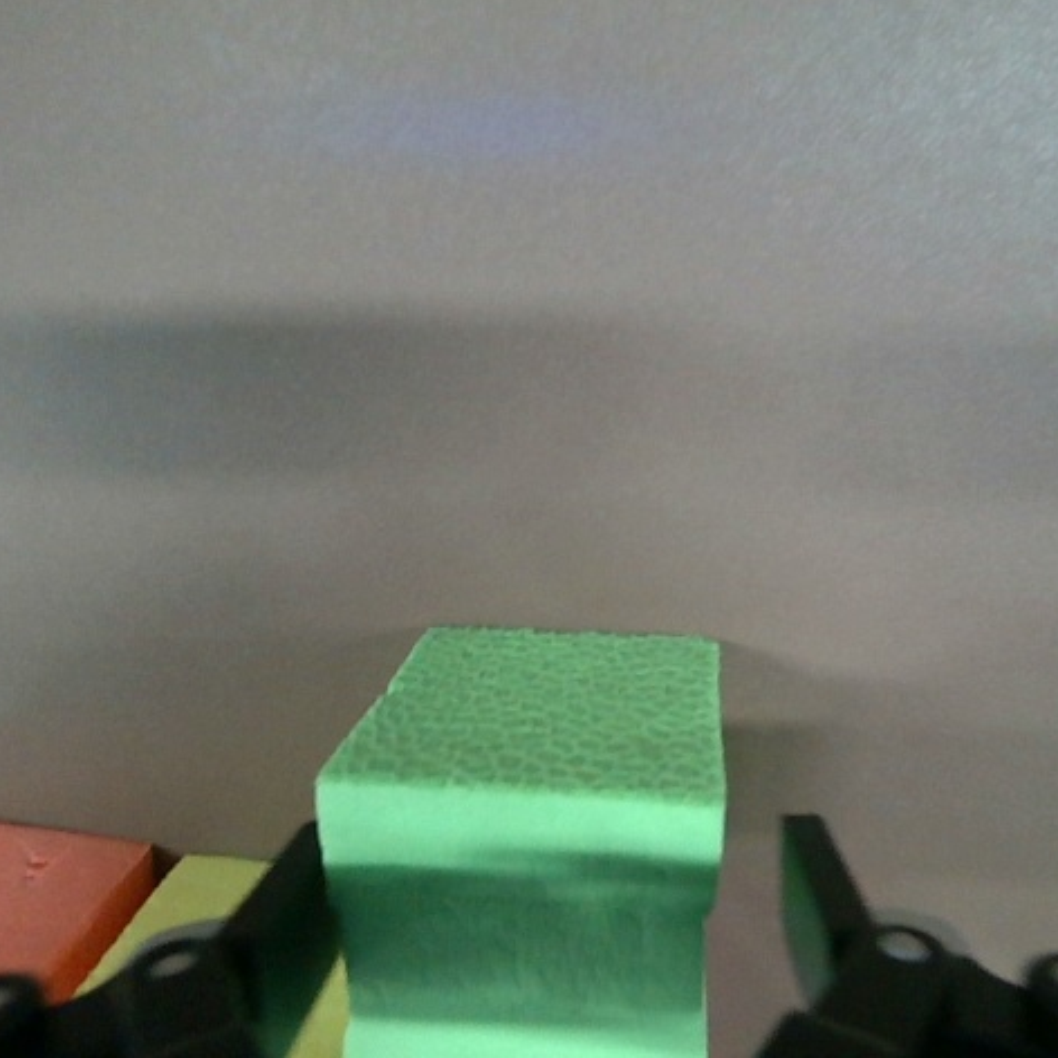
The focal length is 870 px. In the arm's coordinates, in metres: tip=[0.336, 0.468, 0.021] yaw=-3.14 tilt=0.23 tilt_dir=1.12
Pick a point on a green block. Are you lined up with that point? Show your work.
Green block: pixel (521, 810)
Where the gripper would land: (566, 839)
Gap right in the picture ≈ -0.001 m
Gap up in the picture ≈ 0.032 m
Picture right, in the arm's axes = (cos(yaw), sin(yaw)) = (cos(-3.14), sin(-3.14)) = (-1.000, -0.002)
Picture up, in the arm's axes = (-sin(yaw), cos(yaw)) = (0.002, -1.000)
Move = gap right × picture right + gap up × picture up = -0.001 × (-1.000, -0.002) + 0.032 × (0.002, -1.000) = (0.001, -0.032) m
Target = tip + move = (0.336, 0.468) + (0.001, -0.032) = (0.337, 0.436) m
Length of the move = √(0.001² + (-0.032)²) = 0.032 m
Lined up (within 0.02 m)? 0.032 ≥ 0.02, so no
